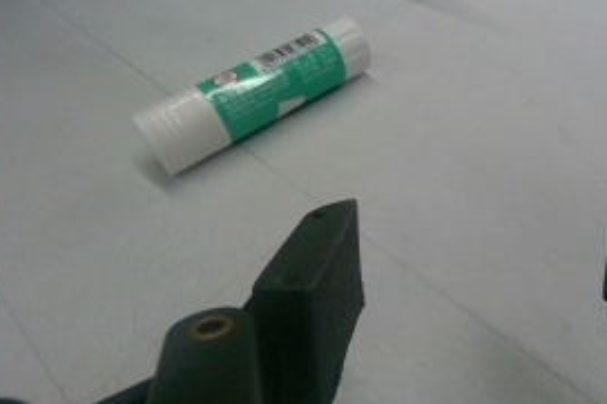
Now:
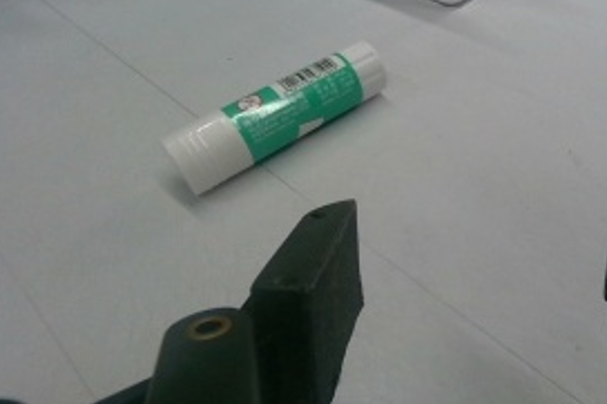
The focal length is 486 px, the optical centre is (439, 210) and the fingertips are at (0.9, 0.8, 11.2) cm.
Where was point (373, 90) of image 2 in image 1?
[357, 69]
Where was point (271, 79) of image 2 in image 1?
[249, 56]
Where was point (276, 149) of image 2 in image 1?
[254, 128]
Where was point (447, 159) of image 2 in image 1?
[434, 138]
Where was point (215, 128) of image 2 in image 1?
[189, 105]
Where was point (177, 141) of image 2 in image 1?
[149, 119]
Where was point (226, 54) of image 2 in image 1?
[206, 35]
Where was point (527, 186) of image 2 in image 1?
[517, 164]
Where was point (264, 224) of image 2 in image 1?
[241, 204]
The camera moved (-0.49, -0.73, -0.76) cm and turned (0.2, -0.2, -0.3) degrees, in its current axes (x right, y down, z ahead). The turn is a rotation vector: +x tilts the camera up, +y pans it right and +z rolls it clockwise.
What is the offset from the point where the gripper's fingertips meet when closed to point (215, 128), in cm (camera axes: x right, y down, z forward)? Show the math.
In image 1: (189, 105)
Lens distortion: small
Corrected for the turn = (189, 105) rotated by (-0.2, 0.2, 0.3) degrees = (192, 106)
Disparity in x = 192 - 215 = -23 px
Pixels from centre = 192 - 439 = -247 px
Depth = (focal length * move right - pixels from centre * move ahead) / disparity = (486 * (-0.49) - (-247) * (-0.76)) / (-23) = (-238.14 - 187.72) / (-23) = -425.86 / (-23) = 18.5 cm
Right of the camera = (x - centre x) * depth / focal length = (215 - 439) * 18.5 / 486 = -8.5 cm
Down from the camera = (y - centre y) * depth / focal length = (128 - 210) * 18.5 / 486 = -3.1 cm
Offset = (right, down, depth) - fingertips = (-8.5, -3.1, 18.5) - (0.9, 0.8, 11.2) = (-9.4, -3.9, 7.3) cm
Would the fingertips close on that exact spot? no
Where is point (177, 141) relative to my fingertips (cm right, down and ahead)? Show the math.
In image 1: (149, 119)
Lens distortion: small
Corrected for the turn = (149, 119) rotated by (-0.2, 0.2, 0.3) degrees = (152, 119)
Disparity in x = 152 - 177 = -25 px
Pixels from centre = 152 - 439 = -287 px
Depth = (focal length * move right - pixels from centre * move ahead) / disparity = (486 * (-0.49) - (-287) * (-0.76)) / (-25) = (-238.14 - 218.12) / (-25) = -456.26 / (-25) = 18.3 cm
Right of the camera = (x - centre x) * depth / focal length = (177 - 439) * 18.3 / 486 = -9.9 cm
Down from the camera = (y - centre y) * depth / focal length = (141 - 210) * 18.3 / 486 = -2.6 cm
Offset = (right, down, depth) - fingertips = (-9.9, -2.6, 18.3) - (0.9, 0.8, 11.2) = (-10.8, -3.4, 7.1) cm
Would the fingertips close on that exact spot? no
